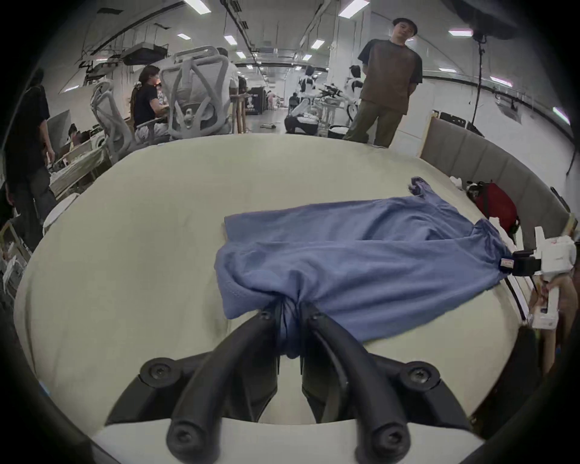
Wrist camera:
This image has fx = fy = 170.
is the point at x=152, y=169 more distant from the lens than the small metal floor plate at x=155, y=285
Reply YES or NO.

small metal floor plate not visible

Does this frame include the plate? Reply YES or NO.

NO

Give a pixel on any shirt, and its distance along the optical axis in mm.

x=360, y=259, 176 mm

